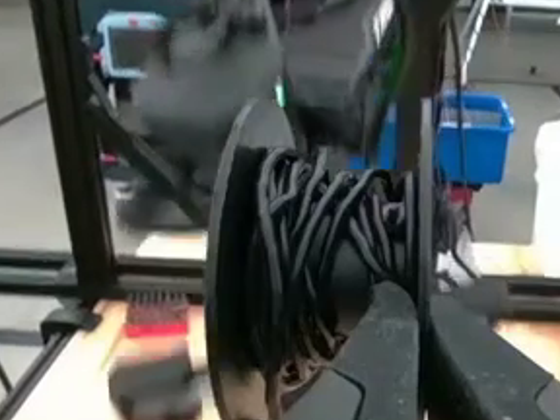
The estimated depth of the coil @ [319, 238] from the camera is 0.125 m.
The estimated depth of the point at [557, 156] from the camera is 1.687 m.
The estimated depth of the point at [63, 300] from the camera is 0.751 m.
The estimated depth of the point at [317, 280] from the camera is 0.124 m.
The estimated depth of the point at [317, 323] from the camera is 0.124 m.
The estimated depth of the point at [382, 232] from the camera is 0.122 m.
